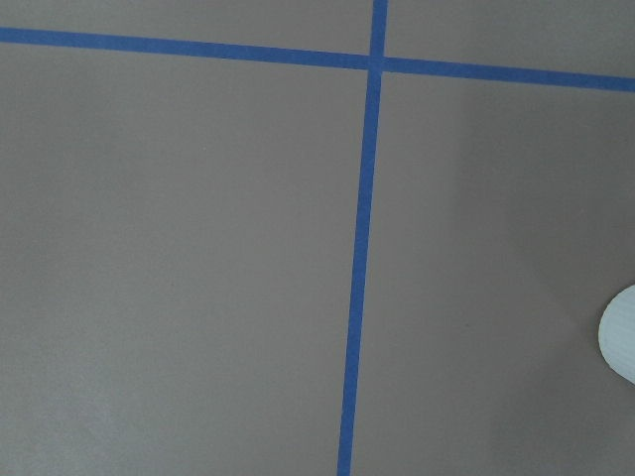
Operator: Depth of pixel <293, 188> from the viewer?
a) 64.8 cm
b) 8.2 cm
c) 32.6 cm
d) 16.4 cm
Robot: c) 32.6 cm
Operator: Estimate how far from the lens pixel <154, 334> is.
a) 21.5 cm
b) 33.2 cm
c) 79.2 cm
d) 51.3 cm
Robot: b) 33.2 cm
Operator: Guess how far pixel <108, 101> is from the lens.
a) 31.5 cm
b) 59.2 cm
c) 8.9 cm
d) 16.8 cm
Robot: a) 31.5 cm
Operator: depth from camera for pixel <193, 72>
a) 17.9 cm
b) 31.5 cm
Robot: b) 31.5 cm
